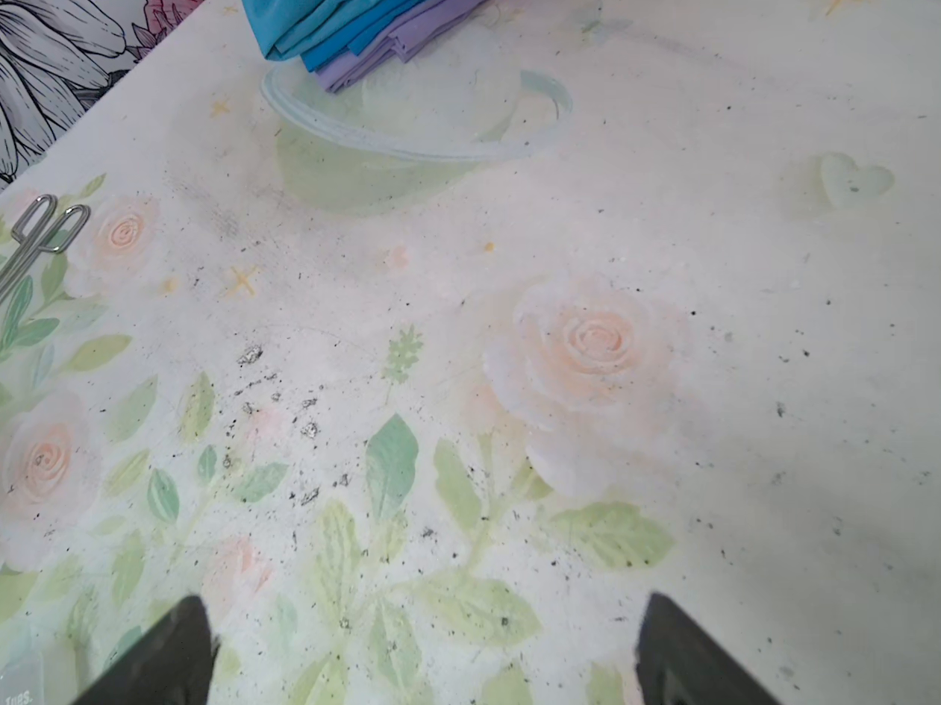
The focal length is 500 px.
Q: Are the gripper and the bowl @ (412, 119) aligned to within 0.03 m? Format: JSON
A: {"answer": false}
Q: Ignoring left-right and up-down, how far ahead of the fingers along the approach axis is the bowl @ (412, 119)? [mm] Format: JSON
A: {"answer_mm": 344}
